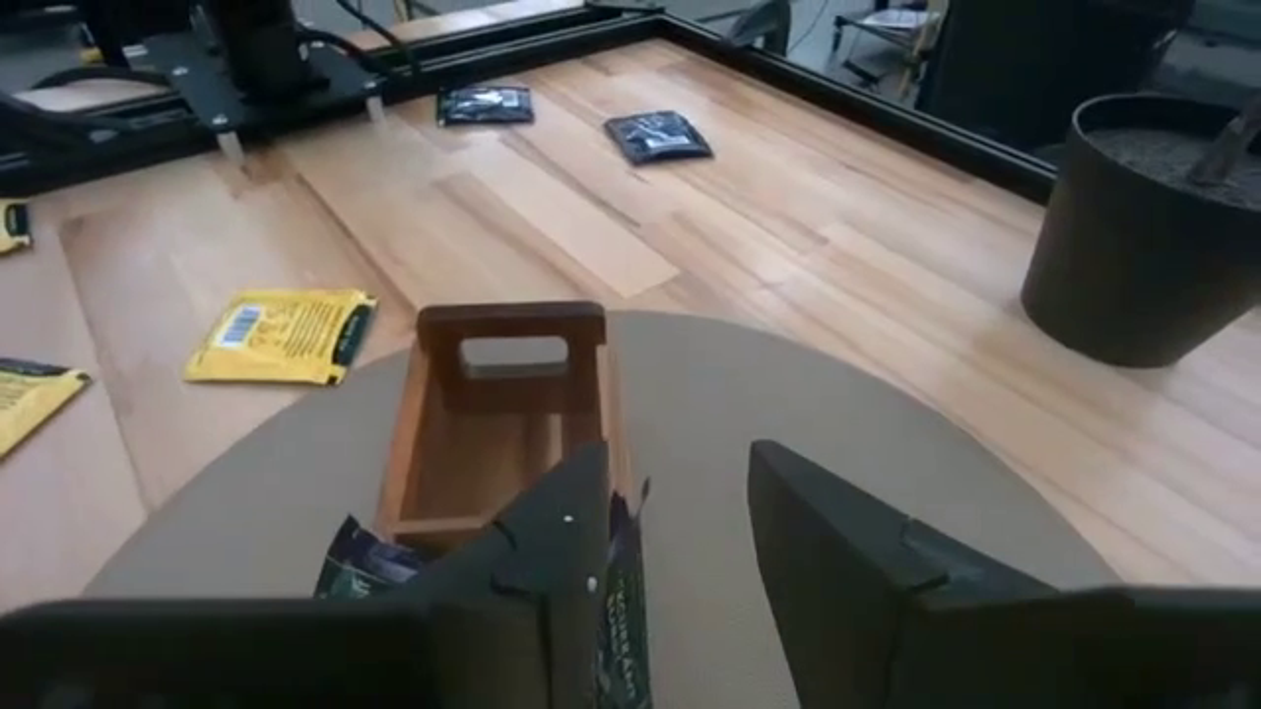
**Question:** For a two-finger grasp, how wide is the yellow sachet at (286, 335)? A rough figure will do. Write numbers in words.
**Answer:** seventy-four millimetres

**Question:** What's the range from the camera to the dark sachet at (655, 136)? A rough figure will do. Write numbers in words.
**Answer:** four hundred seventy-four millimetres

**Question:** Can you measure the dark sachet at (655, 136) to the yellow sachet at (286, 335)? A rough figure will do. Write numbers in words.
**Answer:** two hundred ninety-two millimetres

